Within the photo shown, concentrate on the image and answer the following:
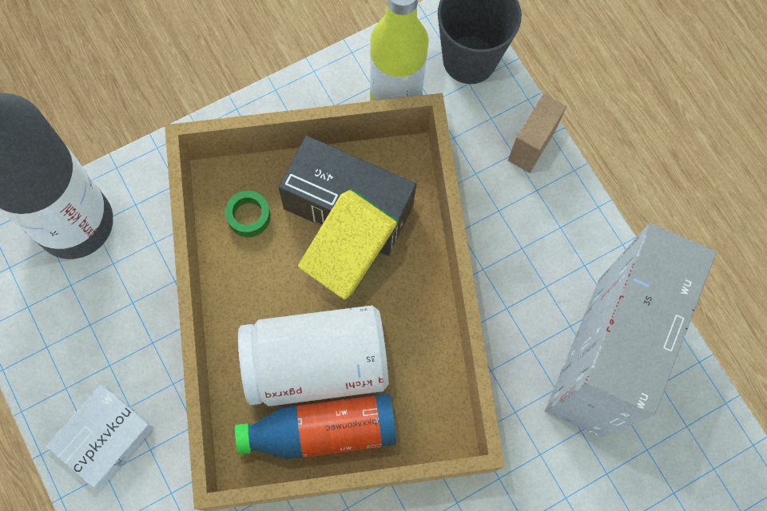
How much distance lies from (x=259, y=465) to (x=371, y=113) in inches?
15.39

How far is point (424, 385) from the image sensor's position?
102.6 cm

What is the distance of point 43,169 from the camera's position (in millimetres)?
861

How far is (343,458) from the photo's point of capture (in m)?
1.00

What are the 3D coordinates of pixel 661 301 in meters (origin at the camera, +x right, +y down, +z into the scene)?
(0.247, 0.041, 0.854)

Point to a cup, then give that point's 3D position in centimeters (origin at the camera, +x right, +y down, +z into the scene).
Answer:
[476,33], at (11.0, -26.2, 113.6)

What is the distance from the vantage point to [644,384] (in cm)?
83.3

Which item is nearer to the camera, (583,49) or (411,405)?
(411,405)

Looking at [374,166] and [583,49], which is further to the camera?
[583,49]

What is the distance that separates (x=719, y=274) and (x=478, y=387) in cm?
120.6

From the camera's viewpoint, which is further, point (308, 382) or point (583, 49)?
point (583, 49)

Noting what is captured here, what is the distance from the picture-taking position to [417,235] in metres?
1.07

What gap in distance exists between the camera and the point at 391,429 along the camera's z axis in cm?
96.3

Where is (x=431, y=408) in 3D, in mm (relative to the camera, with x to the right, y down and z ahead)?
(51, 162, 1019)

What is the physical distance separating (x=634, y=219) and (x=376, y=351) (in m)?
1.22

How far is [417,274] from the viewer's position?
3.477 feet

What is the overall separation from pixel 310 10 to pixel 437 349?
1.31 meters

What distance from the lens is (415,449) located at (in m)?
1.01
